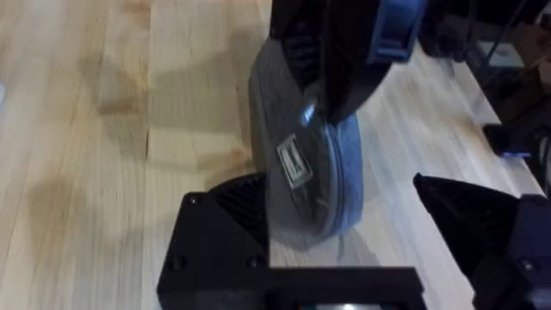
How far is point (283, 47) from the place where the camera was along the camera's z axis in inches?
8.78

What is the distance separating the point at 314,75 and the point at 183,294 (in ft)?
0.542

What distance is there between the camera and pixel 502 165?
0.377m

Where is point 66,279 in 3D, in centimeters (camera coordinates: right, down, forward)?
(-15.0, 8.8, 22.8)

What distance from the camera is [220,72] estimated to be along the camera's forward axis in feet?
1.152

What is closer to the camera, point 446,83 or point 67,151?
point 67,151

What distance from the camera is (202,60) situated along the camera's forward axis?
354 millimetres

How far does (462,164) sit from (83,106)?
0.409 metres

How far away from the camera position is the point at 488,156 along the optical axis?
0.379 metres

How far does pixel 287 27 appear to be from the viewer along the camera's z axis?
208 millimetres

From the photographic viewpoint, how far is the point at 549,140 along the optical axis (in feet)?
1.251

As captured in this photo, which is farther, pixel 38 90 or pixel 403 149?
pixel 403 149

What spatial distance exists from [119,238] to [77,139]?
0.100 meters

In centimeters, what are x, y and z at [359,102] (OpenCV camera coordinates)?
(5.1, -3.3, 18.5)

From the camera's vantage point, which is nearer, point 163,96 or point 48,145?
point 48,145

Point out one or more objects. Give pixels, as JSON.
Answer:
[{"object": "small pale rectangular label", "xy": [294, 162]}]

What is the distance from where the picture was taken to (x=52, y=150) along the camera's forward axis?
0.271 m

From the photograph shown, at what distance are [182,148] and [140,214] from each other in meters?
0.071
